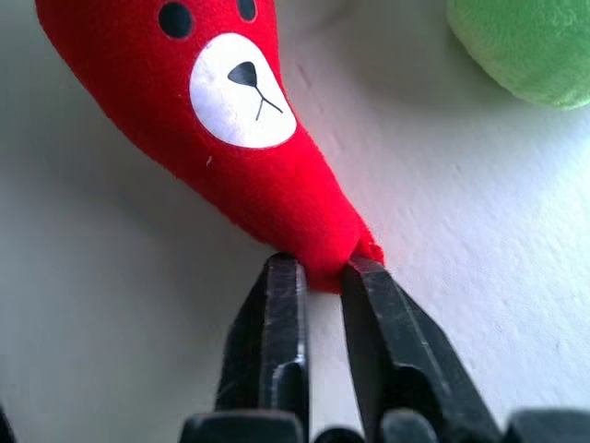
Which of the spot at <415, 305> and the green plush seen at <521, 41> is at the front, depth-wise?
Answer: The spot at <415, 305>, it seems.
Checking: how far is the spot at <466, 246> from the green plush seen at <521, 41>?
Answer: Around 5.9 cm.
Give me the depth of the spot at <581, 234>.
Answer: It's 11.5 cm away.
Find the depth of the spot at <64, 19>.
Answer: The spot at <64, 19> sits about 7.6 cm away.
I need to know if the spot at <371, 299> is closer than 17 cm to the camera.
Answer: Yes
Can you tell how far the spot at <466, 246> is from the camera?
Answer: 11.3 cm from the camera.
